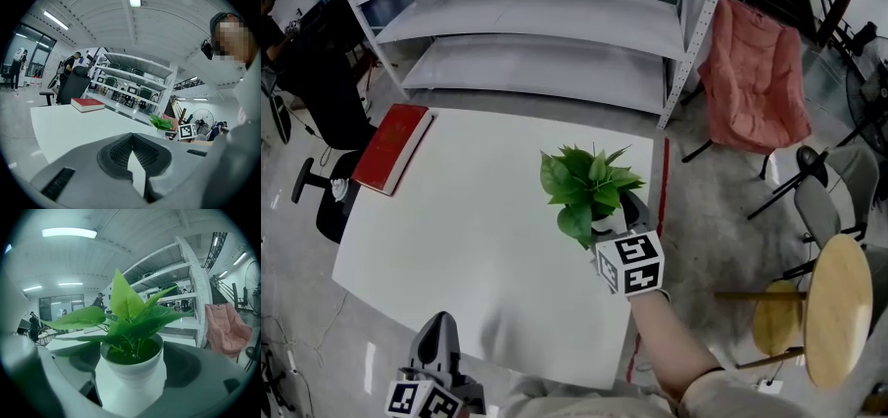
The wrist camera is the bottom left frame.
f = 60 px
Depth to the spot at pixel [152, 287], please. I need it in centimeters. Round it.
151 cm
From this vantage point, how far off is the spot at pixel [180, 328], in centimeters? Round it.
68 cm
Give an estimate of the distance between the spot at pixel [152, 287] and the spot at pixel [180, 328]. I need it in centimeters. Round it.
120 cm
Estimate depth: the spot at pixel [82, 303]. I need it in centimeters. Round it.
374 cm
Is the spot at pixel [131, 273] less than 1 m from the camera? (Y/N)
N
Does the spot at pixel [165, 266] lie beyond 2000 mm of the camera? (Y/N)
N
